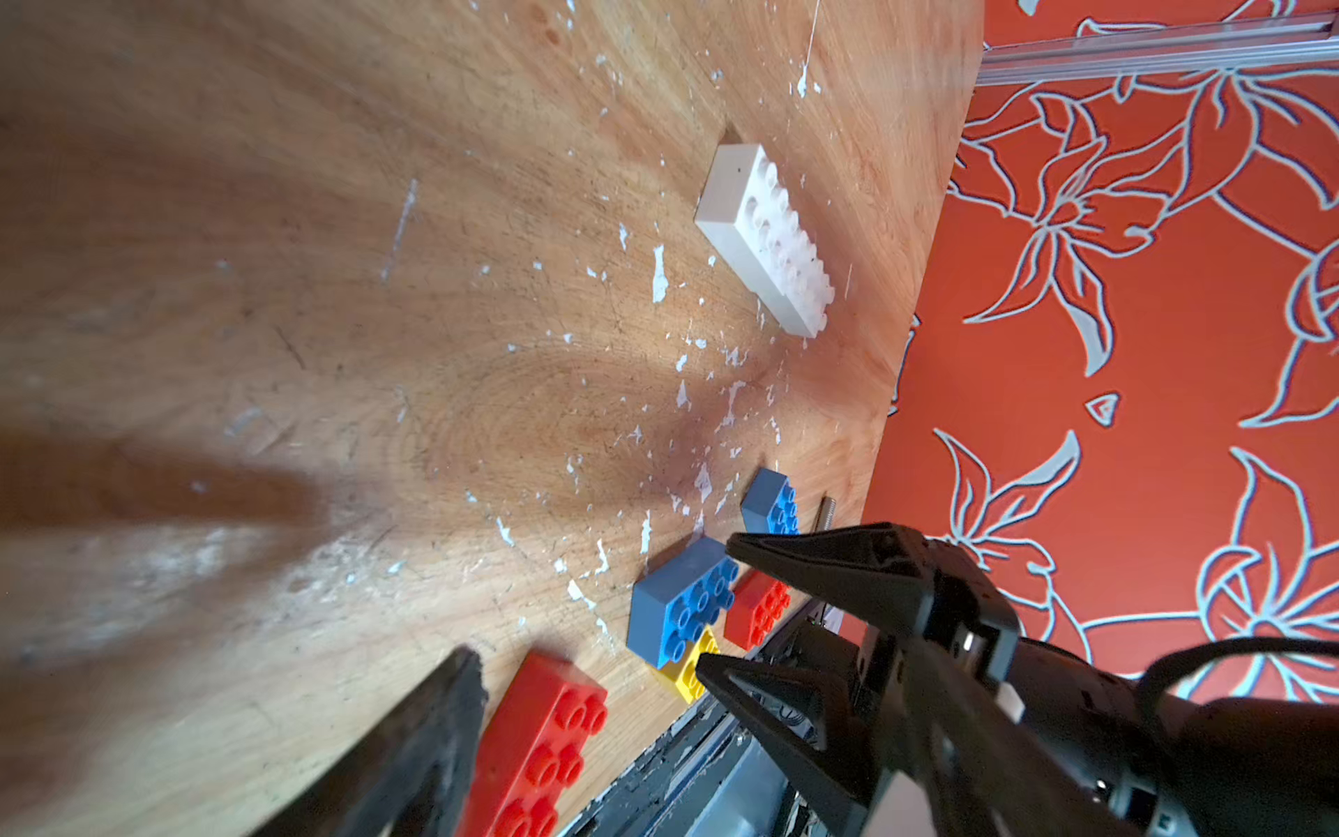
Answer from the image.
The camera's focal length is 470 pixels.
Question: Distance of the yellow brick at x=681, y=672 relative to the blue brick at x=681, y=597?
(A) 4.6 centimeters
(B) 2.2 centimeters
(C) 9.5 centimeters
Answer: (A)

